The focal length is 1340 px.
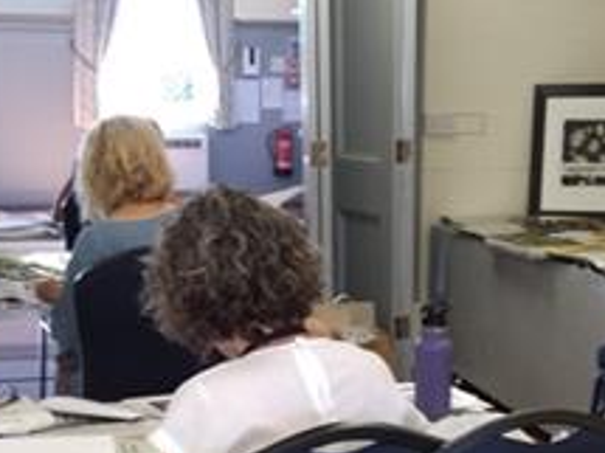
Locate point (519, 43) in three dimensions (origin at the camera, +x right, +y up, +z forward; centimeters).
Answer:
(93, 78, 585)

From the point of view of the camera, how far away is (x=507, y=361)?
521cm

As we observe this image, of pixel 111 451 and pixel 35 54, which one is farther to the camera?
pixel 35 54

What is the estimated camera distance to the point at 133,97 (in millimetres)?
9089

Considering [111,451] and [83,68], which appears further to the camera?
[83,68]

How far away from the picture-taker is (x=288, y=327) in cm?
194

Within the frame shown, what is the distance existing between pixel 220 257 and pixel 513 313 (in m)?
3.38

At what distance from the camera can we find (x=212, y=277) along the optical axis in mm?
1901

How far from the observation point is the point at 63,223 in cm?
557

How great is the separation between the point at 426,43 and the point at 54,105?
3.87m

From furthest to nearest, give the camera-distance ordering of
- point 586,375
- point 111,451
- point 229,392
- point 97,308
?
point 586,375 → point 97,308 → point 111,451 → point 229,392

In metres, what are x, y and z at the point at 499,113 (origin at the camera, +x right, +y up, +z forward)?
(0.85, 0.48, 5.86)

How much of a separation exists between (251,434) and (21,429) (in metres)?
0.80

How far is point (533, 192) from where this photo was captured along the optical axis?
5.87 metres

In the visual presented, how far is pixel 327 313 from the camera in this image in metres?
3.47

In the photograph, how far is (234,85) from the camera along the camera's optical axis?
9.13 metres

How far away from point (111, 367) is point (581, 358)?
205 centimetres

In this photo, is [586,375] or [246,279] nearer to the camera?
[246,279]

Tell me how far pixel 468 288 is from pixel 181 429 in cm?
393

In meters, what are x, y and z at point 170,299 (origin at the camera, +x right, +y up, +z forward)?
(-0.19, -0.11, 1.95)

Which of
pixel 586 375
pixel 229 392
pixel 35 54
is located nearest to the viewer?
pixel 229 392

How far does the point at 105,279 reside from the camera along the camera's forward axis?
3.14 meters

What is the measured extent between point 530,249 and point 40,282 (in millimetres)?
1850
